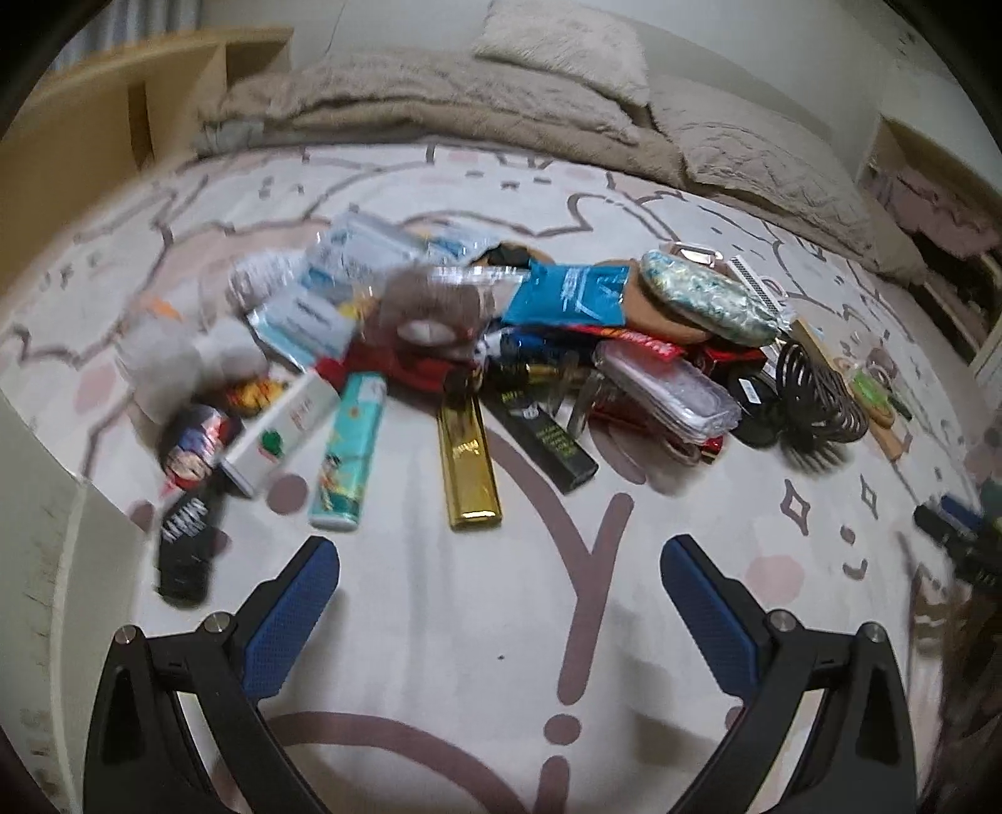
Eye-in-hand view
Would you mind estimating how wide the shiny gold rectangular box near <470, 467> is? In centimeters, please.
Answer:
2.0 cm
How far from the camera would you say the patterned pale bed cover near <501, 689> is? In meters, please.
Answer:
0.109 m
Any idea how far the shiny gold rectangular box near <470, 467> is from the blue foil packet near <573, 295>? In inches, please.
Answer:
4.4 in
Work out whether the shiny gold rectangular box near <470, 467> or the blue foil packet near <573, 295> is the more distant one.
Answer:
The blue foil packet
